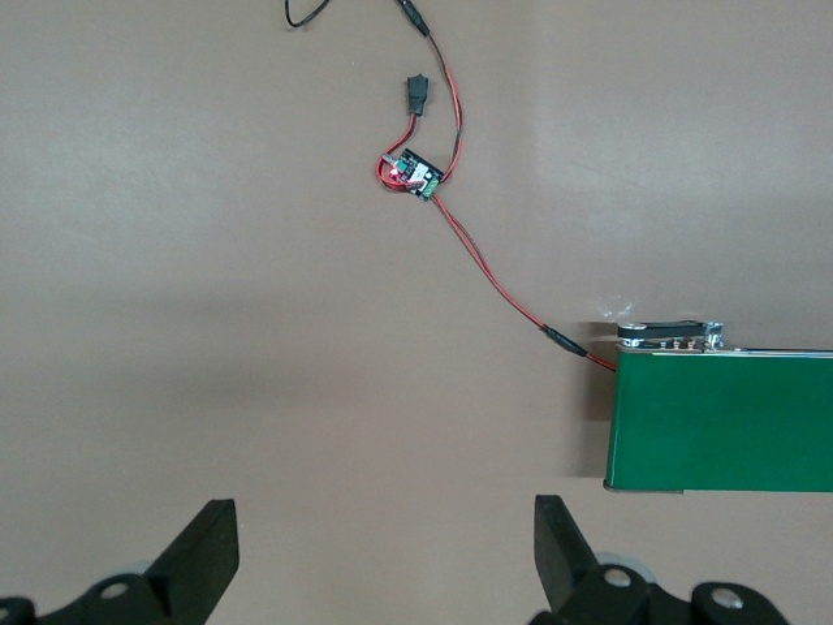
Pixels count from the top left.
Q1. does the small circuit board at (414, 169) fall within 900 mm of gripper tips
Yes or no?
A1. Yes.

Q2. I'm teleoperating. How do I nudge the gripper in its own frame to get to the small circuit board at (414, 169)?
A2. Right 3 mm, up 185 mm, forward 384 mm.

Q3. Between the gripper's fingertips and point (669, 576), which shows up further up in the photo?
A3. The gripper's fingertips.

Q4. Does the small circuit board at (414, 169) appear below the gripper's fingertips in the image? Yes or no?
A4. No.

